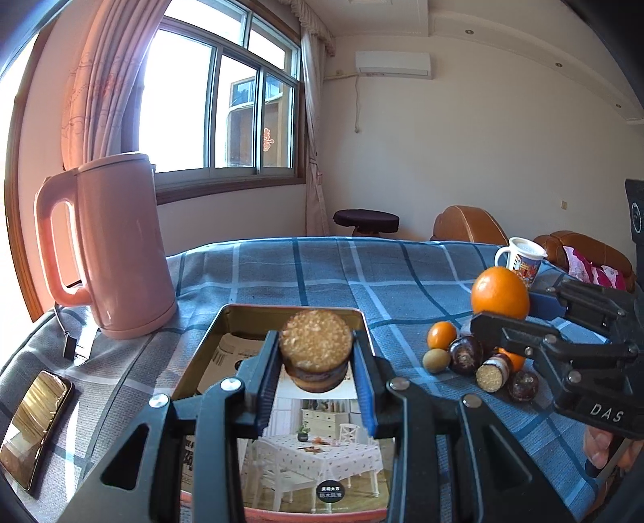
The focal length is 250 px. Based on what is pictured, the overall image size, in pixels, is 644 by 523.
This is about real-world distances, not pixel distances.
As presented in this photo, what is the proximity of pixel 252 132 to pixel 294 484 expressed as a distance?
1.970m

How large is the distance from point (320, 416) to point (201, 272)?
303mm

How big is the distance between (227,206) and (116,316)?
1293 millimetres

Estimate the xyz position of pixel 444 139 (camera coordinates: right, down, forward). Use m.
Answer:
(1.280, -1.346, 1.929)

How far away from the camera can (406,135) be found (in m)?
2.059

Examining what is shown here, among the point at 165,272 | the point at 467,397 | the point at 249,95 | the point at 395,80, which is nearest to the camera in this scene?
the point at 467,397

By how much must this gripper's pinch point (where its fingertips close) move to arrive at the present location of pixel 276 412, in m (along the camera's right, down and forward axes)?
(-0.031, 0.079, 0.049)

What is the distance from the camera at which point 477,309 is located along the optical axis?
11.7cm

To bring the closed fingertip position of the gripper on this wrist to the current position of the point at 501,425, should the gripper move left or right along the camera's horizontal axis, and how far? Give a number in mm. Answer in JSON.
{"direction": "right", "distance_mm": 58}

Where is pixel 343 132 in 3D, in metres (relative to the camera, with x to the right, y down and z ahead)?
(0.299, -1.500, 2.274)

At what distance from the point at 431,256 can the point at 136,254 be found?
0.502m

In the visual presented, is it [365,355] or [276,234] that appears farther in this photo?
[276,234]

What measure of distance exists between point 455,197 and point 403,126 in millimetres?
883

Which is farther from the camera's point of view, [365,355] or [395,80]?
[395,80]

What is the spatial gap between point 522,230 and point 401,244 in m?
2.528

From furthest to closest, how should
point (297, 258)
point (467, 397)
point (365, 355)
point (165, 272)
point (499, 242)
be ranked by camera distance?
point (499, 242), point (297, 258), point (165, 272), point (365, 355), point (467, 397)

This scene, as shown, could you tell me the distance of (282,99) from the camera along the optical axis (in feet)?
6.081

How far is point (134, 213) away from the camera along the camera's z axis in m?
0.234

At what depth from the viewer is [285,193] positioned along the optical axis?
6.711 ft

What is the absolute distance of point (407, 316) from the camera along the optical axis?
0.321 m

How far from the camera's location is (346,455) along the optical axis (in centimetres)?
14.4

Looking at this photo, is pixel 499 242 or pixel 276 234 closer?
pixel 499 242

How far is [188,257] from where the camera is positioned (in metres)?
0.395

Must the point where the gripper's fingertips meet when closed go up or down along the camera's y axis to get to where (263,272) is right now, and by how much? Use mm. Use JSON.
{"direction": "up", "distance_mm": 40}

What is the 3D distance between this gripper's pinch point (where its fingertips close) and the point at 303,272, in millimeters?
269

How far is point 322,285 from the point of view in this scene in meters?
0.379

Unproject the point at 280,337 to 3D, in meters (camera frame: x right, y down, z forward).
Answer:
(-0.016, 0.028, 0.110)
